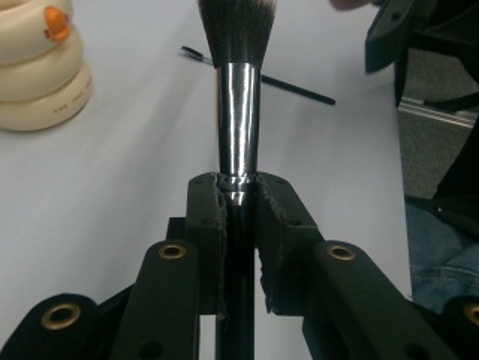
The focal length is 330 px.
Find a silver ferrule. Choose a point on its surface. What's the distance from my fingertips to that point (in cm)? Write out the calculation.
Where the fingertips would meet: at (235, 201), depth ≈ 11.4 cm
Silver ferrule: at (237, 75), depth ≈ 8.9 cm
Forward = object depth − fingertip depth = 8.9 − 11.4 = -2.5 cm
Right of the fingertips ≈ -0.2 cm
Down from the fingertips ≈ -3.6 cm
Distance = √(forward² + right² + down²) = √((-2.5)² + (-0.2)² + (-3.6)²) = 4.4 cm
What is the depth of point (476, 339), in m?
0.051
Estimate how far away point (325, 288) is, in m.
0.062
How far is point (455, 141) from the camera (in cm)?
115.7
